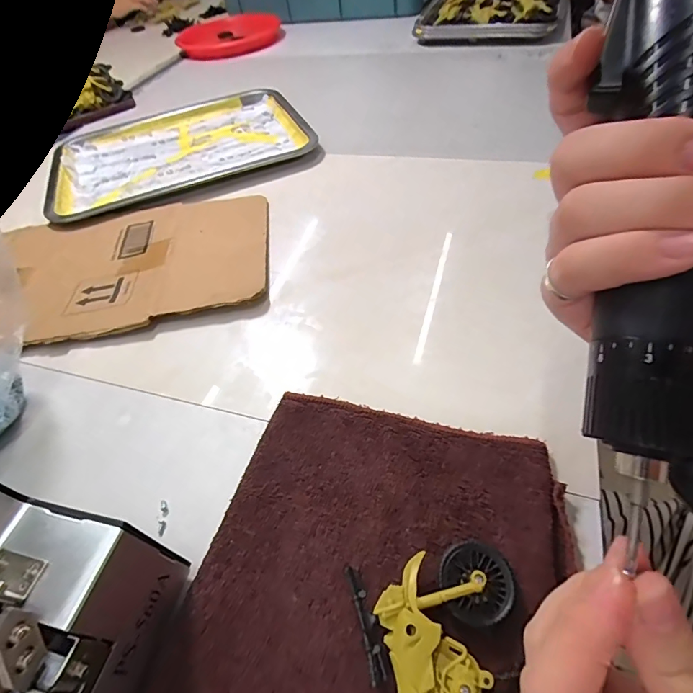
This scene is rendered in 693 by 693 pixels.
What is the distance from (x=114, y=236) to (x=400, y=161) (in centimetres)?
34.7

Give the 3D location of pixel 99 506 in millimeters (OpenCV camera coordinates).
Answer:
(-160, 104, 267)

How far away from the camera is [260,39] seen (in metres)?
0.90

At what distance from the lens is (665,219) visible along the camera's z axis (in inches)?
4.46

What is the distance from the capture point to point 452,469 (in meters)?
0.26

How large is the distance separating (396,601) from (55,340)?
1.146 ft

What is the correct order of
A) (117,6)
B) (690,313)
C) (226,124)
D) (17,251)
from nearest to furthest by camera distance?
(690,313)
(17,251)
(226,124)
(117,6)

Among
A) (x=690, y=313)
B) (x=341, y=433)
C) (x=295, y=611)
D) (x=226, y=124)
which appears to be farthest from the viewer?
(x=226, y=124)

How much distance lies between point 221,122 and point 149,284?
1.258 feet

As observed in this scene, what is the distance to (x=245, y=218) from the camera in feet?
1.53

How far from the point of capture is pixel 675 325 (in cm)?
11.5

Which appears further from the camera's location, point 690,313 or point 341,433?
point 341,433

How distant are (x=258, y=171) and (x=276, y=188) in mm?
49

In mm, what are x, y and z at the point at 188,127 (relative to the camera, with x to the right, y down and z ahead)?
(-249, -344, 649)

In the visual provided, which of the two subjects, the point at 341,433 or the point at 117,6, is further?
the point at 117,6

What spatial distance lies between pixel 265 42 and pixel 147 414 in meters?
0.94

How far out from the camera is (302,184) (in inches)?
20.01

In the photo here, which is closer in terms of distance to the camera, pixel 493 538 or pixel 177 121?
pixel 493 538

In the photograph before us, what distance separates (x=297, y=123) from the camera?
0.58 meters

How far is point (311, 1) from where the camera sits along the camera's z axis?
0.91 metres

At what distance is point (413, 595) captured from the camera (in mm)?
199

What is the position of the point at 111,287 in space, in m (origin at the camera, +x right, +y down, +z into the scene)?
(-0.232, -0.058, 0.406)

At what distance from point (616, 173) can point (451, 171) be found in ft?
1.31
